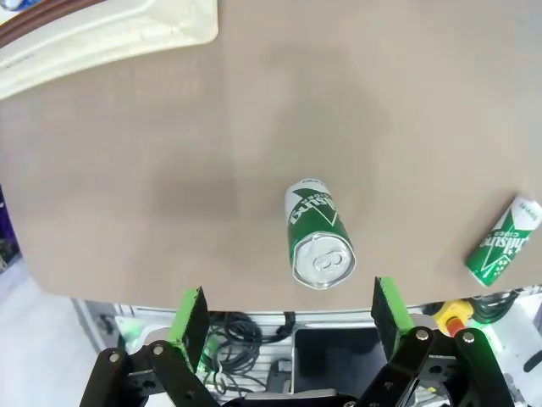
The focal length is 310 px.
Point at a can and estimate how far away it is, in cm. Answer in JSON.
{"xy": [323, 259], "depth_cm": 22.8}
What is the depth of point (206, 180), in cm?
34.8
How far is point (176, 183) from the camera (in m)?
0.351
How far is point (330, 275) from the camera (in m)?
0.233
